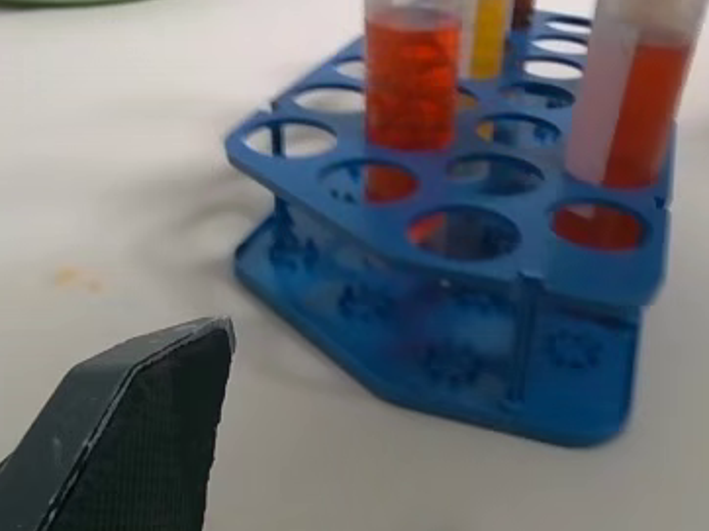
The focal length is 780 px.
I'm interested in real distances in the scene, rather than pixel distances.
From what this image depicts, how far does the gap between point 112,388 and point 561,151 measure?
187 millimetres

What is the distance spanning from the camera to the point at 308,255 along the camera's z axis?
0.804 feet

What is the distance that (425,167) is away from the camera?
0.223 m

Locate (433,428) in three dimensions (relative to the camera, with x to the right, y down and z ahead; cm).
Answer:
(2.0, 4.1, 19.2)

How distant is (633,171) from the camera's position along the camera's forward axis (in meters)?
0.211

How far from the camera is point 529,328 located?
17.9 cm

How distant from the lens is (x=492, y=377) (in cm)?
20.0

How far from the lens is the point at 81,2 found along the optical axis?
49.9 centimetres

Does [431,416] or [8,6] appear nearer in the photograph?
[431,416]

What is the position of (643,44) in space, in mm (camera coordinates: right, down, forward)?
(75, -58, 194)

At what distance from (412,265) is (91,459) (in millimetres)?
120

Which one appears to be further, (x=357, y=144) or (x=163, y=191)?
(x=163, y=191)

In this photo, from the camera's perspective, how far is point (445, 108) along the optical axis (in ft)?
0.751

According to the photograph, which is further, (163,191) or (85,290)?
(163,191)

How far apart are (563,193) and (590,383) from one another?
0.053 m

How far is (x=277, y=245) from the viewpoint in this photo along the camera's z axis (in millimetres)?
248

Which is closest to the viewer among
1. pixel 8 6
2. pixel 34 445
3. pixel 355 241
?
pixel 34 445

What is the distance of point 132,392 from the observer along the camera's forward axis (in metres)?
0.076

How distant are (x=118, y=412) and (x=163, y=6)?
1.560ft

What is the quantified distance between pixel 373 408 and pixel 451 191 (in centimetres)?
6.2

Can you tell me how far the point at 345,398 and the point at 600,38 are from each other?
118mm

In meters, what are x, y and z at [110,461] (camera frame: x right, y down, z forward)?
(-0.022, 0.018, 0.070)

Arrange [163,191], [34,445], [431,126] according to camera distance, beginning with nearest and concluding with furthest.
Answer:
[34,445]
[431,126]
[163,191]
